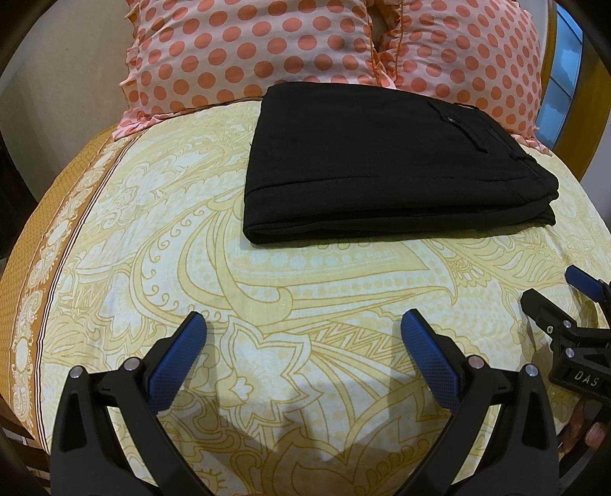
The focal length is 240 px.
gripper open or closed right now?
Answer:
The gripper is open, with its fingers spread apart.
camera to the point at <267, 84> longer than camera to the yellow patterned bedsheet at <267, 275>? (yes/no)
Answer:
Yes.
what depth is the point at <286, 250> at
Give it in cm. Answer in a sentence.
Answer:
The z-distance from the camera to the point at <286, 250> is 14 cm.
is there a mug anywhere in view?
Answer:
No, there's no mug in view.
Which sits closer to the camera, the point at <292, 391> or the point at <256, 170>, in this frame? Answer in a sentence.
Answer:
Of the point at <292, 391> and the point at <256, 170>, the one in front from the camera's view is the point at <292, 391>.
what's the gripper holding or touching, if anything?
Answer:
nothing, it's empty
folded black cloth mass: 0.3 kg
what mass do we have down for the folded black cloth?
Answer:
The folded black cloth's mass is listed as 0.3 kg.
